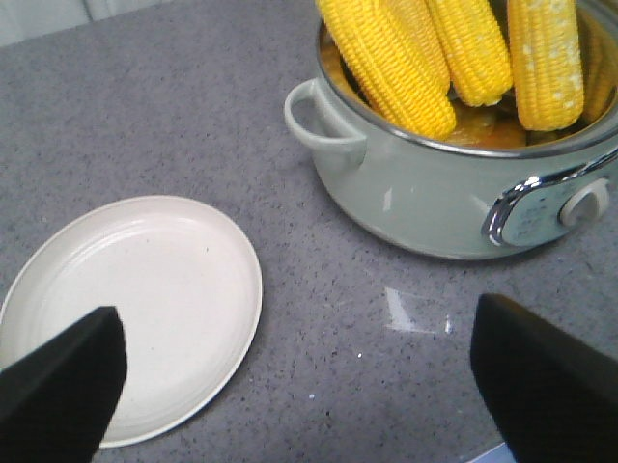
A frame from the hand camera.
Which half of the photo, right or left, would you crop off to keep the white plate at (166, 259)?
Right

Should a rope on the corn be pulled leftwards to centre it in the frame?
Yes

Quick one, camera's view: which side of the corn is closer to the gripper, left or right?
Left

